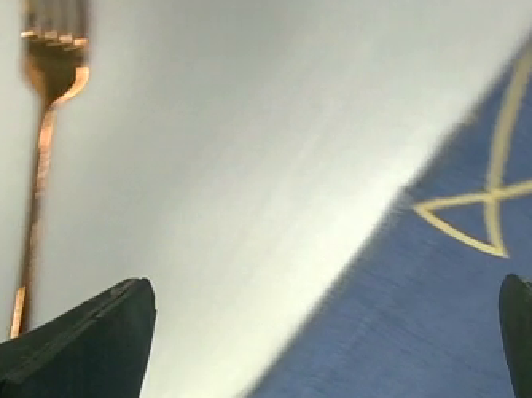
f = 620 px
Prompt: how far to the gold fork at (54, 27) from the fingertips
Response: around 6.2in

